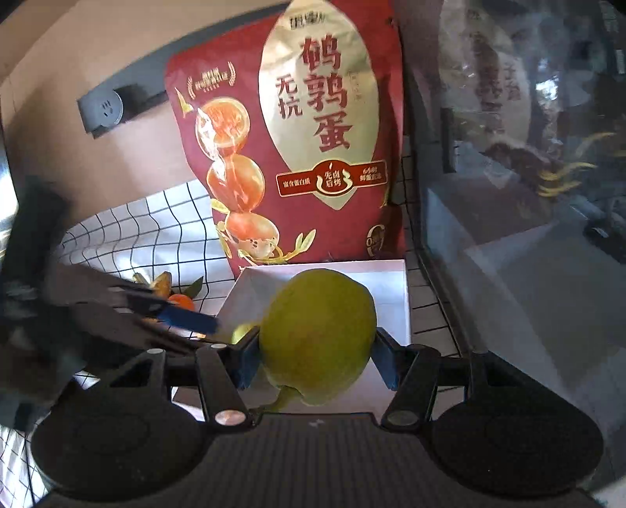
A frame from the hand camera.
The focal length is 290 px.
> At what distance from the camera does the spot at (214, 383) appear, in meters? Just the number.
0.068
> depth check: the spot at (364, 20) vs the spot at (98, 193), which is farther
spot at (98, 193)
> Estimate the distance between the camera and the spot at (342, 132). Use meters. Just the number.
0.274
> The spot at (458, 206) vs the spot at (510, 149): is the first one nearer the camera? Yes or no?
No.
> In the actual world, the spot at (510, 149) is how far from the spot at (214, 383), in meters? Just the number.
0.247
> Roughly how far is the spot at (458, 206) from the spot at (98, 193) in the actual scene, in meters? Just the number.
0.589
> depth from camera for the spot at (456, 296)
Use meters. Just the number.
0.271
